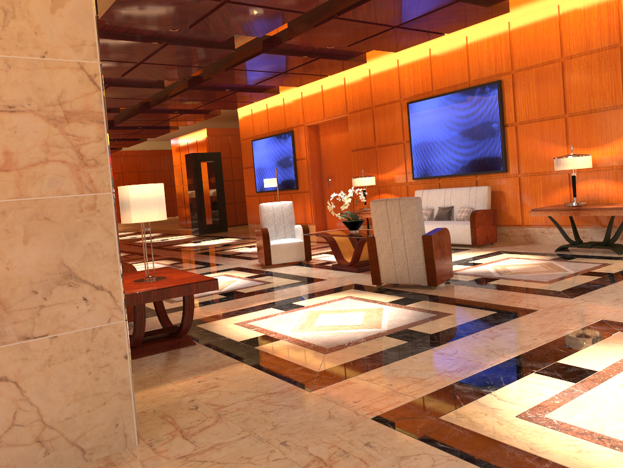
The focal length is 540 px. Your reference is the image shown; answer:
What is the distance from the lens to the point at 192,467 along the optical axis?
230 centimetres

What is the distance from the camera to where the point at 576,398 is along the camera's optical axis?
8.72 feet

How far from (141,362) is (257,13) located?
4379 millimetres

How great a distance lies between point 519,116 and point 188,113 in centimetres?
843

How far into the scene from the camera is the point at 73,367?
238 centimetres

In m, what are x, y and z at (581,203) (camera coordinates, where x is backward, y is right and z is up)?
(-7.01, 3.51, 0.11)

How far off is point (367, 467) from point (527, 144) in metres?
7.12

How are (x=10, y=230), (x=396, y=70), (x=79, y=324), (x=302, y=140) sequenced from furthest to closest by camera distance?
(x=302, y=140), (x=396, y=70), (x=79, y=324), (x=10, y=230)

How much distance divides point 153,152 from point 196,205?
40.3 feet

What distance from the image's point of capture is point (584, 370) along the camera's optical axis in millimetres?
3011

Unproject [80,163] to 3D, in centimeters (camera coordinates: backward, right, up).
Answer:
(-241, -103, 22)

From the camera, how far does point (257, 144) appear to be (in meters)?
14.6

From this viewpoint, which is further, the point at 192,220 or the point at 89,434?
the point at 192,220

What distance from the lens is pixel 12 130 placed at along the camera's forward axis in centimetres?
225

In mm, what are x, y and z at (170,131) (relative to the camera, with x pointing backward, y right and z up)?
(-16901, -4434, 2538)

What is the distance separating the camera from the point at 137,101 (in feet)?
37.6

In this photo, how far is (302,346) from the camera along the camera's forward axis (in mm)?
3919

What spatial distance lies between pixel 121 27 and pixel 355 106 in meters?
5.60

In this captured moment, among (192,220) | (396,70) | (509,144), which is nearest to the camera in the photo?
(509,144)

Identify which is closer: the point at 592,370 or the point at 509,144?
the point at 592,370

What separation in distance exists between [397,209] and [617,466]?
3.64 m

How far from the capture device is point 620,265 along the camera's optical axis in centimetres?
595

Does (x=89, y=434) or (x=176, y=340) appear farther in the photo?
(x=176, y=340)
